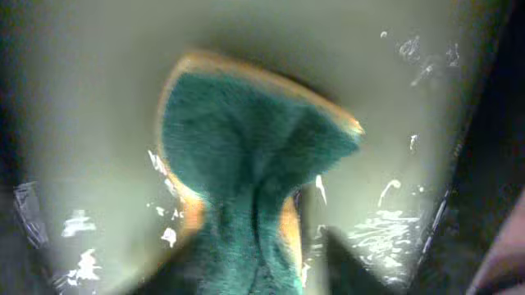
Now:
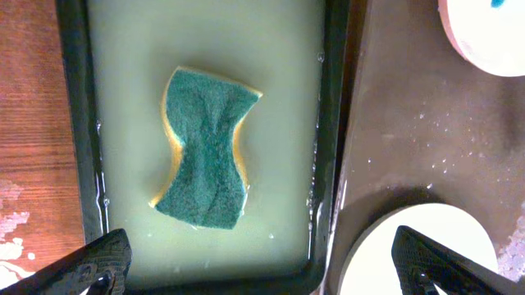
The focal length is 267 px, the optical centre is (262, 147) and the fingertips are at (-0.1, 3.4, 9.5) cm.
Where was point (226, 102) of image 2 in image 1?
[286, 140]
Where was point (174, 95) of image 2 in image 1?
[178, 119]
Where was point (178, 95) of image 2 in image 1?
[187, 120]
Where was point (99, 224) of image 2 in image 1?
out of view
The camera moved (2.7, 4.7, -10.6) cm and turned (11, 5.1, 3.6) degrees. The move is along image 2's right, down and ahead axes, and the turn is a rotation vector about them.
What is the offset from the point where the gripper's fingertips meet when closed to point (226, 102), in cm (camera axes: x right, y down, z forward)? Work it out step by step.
Same point in image 1: (286, 140)
Lens distortion: small
Corrected for the turn = (286, 140) rotated by (-11, -5.1, -3.6) degrees = (263, 191)
Parallax in y = 191 - 102 = 89 px
Pixels from centre = 191 - 147 = 44 px
Depth = (focal length * move down - pixels from centre * move ahead) / parallax = (267 * 4.7 - 44 * (-10.6)) / 89 = (1254.9 - (-466.4)) / 89 = 1721.3 / 89 = 19.3 cm
Right of the camera = (x - centre x) * depth / focal length = (226 - 262) * 19.3 / 267 = -2.6 cm
Down from the camera = (y - centre y) * depth / focal length = (102 - 147) * 19.3 / 267 = -3.3 cm
Offset = (right, down, depth) - fingertips = (-2.6, -3.3, 19.3) - (-0.1, 3.4, 9.5) = (-2.5, -6.7, 9.8) cm
Would the fingertips close on that exact spot? no
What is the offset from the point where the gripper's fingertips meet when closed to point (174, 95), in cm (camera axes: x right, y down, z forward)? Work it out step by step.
Same point in image 1: (178, 119)
Lens distortion: small
Corrected for the turn = (178, 119) rotated by (-11, -5.1, -3.6) degrees = (151, 177)
Parallax in y = 177 - 95 = 82 px
Pixels from centre = 177 - 147 = 30 px
Depth = (focal length * move down - pixels from centre * move ahead) / parallax = (267 * 4.7 - 30 * (-10.6)) / 82 = (1254.9 - (-318)) / 82 = 1572.9 / 82 = 19.2 cm
Right of the camera = (x - centre x) * depth / focal length = (174 - 262) * 19.2 / 267 = -6.3 cm
Down from the camera = (y - centre y) * depth / focal length = (95 - 147) * 19.2 / 267 = -3.7 cm
Offset = (right, down, depth) - fingertips = (-6.3, -3.7, 19.2) - (-0.1, 3.4, 9.5) = (-6.2, -7.1, 9.7) cm
Would the fingertips close on that exact spot? no
